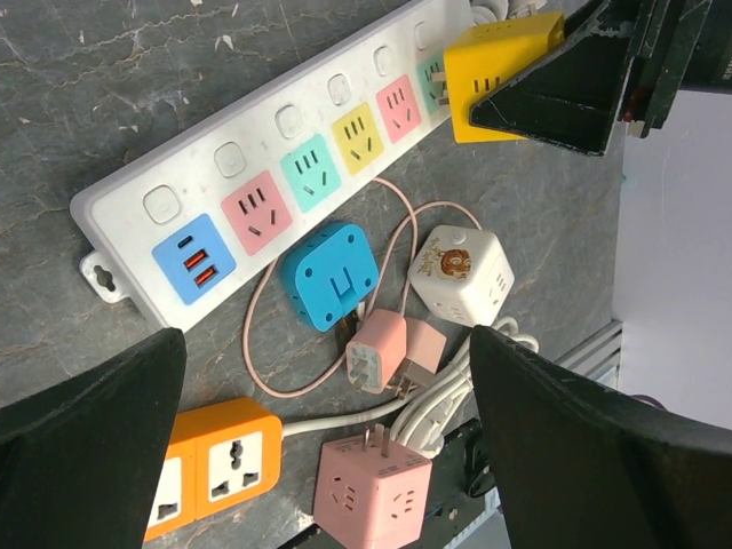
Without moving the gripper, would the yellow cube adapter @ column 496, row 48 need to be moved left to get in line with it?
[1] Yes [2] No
1
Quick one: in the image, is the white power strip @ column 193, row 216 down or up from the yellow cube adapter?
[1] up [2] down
2
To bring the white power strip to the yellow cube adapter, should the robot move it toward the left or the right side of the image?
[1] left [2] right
2
